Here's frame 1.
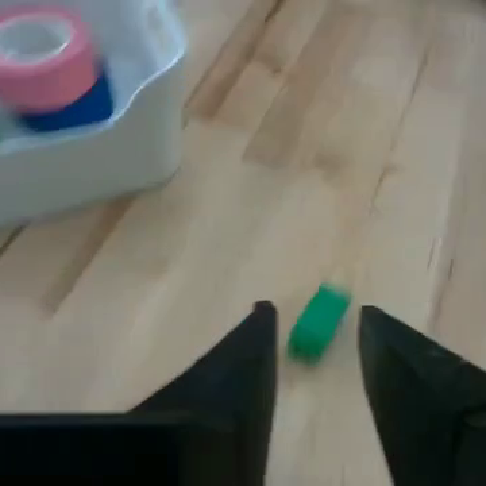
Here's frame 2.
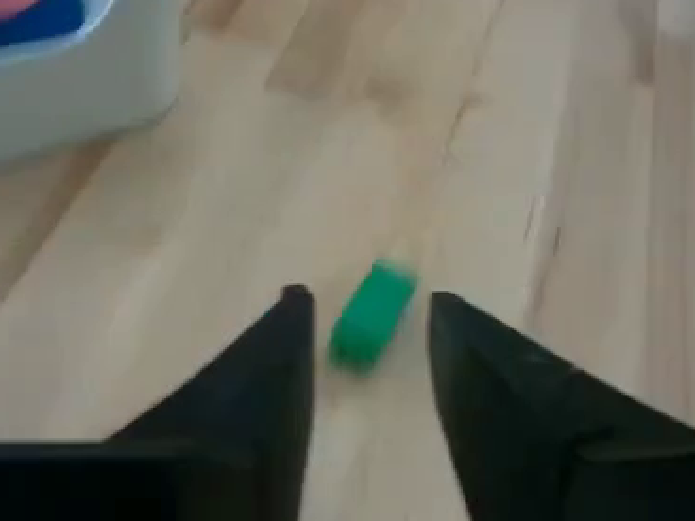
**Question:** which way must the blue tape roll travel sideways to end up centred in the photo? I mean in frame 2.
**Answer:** right

